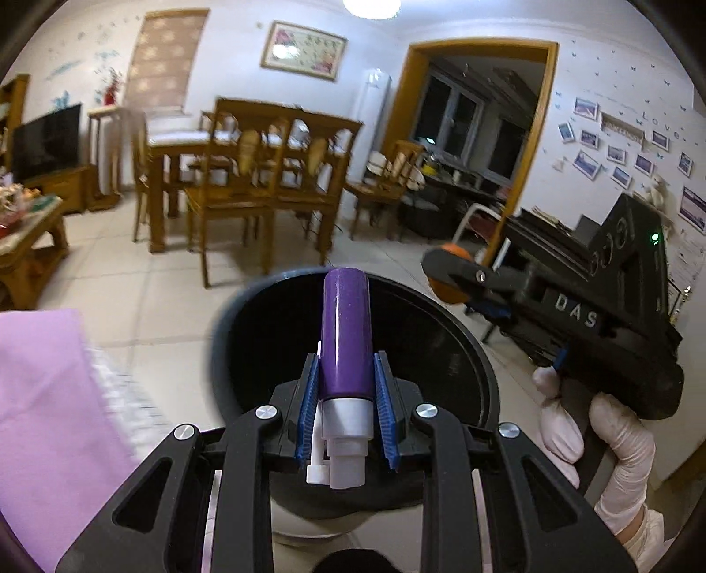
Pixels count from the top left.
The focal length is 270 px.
How long would a straight line from the purple spray bottle near (x=346, y=335) to the dark round bin near (x=467, y=353) be, in cm? No need to be exact.
23cm

Is the distance from the camera to the dark round bin near (x=467, y=353) greater than the distance to the tiled floor near (x=145, y=281)? Yes or no?
No

How far off is the purple spray bottle near (x=346, y=335) from whoever took this picture, in cm? No need to be exact.
13cm

When you look at this picture and think about how far things are from the camera, which would you say is nearer, the surface at (x=287, y=116) or the surface at (x=514, y=103)?
The surface at (x=287, y=116)

